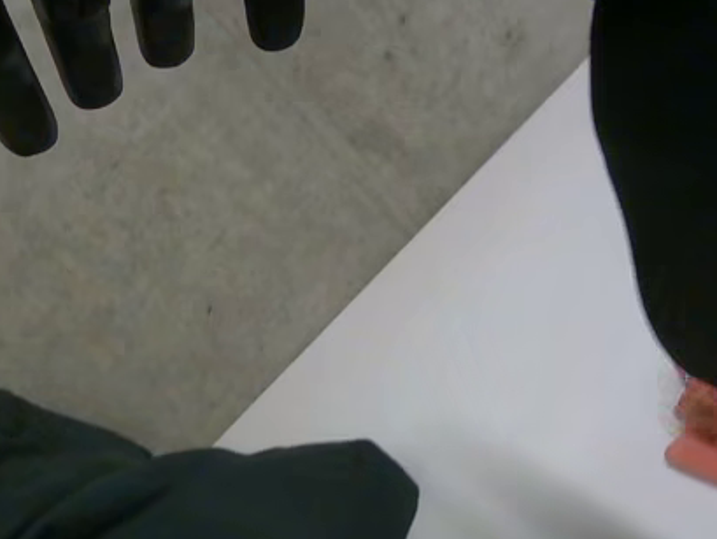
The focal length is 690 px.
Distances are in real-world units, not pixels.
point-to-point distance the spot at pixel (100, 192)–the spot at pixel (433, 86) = 351 mm
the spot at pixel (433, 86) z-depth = 725 mm
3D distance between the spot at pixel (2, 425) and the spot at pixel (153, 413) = 209 mm
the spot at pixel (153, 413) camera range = 670 mm
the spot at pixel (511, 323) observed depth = 446 mm
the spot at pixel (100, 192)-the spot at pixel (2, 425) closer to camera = the spot at pixel (2, 425)
